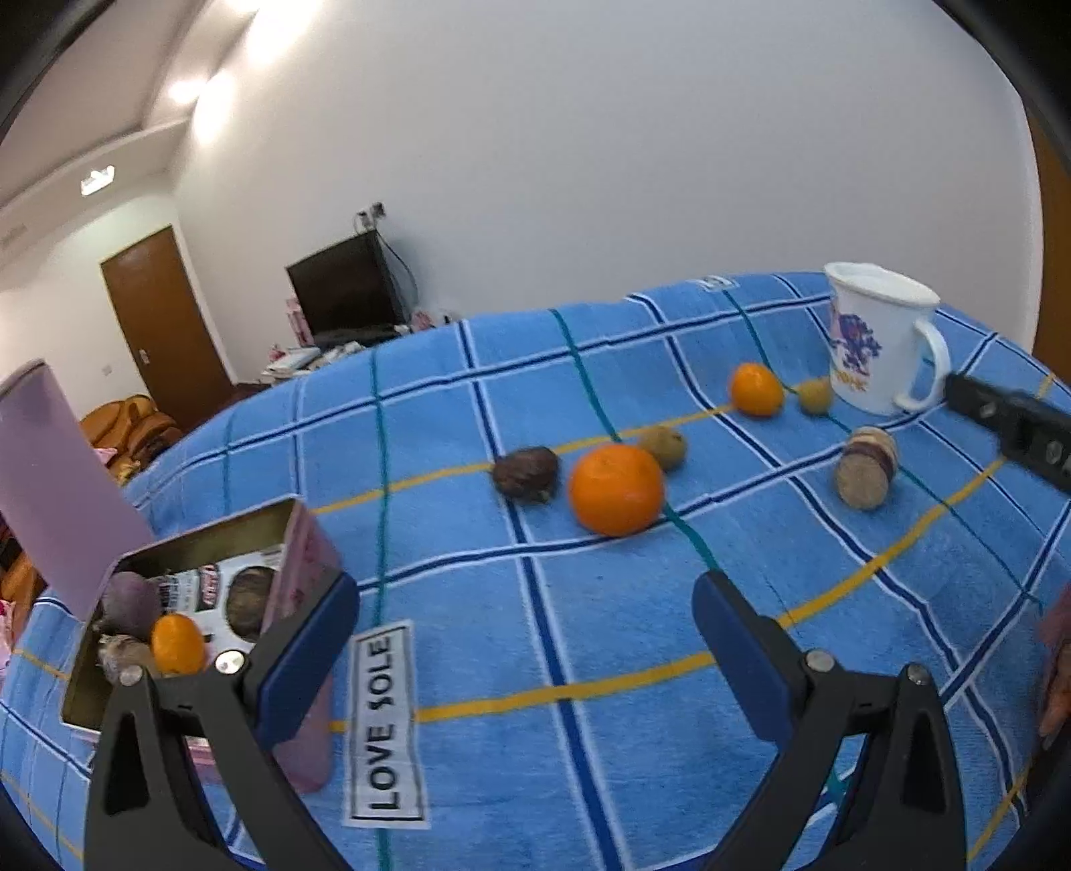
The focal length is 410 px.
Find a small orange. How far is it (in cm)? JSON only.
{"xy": [615, 485], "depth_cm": 19.0}
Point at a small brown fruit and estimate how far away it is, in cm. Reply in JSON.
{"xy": [663, 443], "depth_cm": 22.2}
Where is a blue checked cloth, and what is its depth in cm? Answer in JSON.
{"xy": [637, 769], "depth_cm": 10.4}
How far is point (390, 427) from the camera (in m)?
0.29
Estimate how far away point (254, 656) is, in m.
0.06
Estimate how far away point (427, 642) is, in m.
0.17
